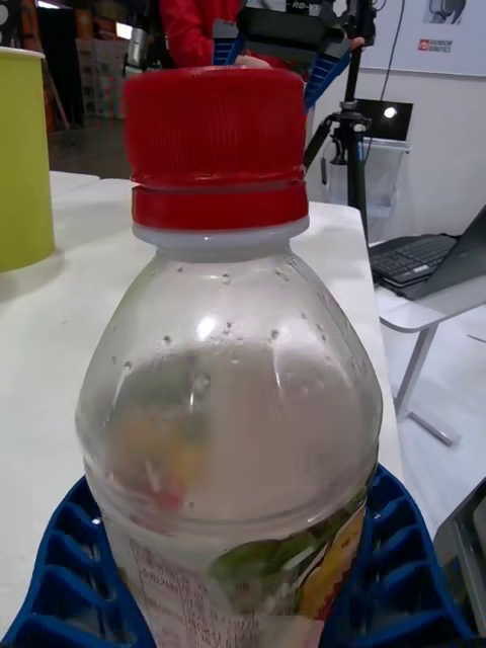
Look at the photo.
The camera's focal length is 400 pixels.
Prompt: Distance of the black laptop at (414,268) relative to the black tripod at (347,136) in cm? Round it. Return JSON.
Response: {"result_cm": 61}

